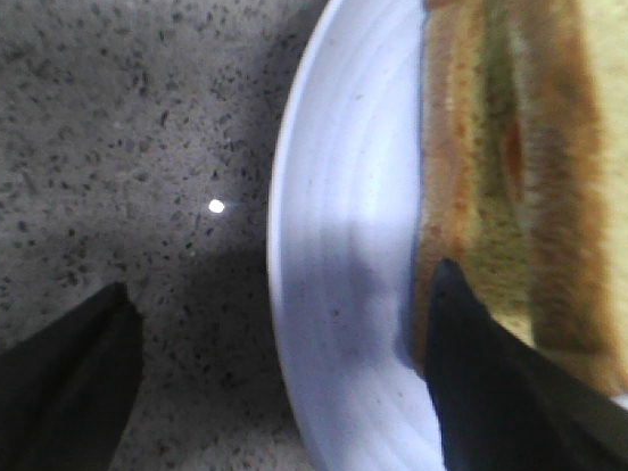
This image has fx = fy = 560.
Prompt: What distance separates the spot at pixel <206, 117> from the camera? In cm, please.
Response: 15.2 cm

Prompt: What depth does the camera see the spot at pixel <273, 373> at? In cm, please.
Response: 16.1 cm

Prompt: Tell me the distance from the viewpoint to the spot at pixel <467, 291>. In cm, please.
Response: 10.5 cm

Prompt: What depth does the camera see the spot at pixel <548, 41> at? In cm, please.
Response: 12.6 cm

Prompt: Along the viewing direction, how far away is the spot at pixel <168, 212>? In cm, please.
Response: 14.8 cm

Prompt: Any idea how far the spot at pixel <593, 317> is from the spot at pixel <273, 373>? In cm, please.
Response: 8.4 cm

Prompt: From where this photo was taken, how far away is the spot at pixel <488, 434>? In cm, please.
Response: 9.1 cm

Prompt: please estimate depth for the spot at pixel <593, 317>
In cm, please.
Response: 11.6 cm

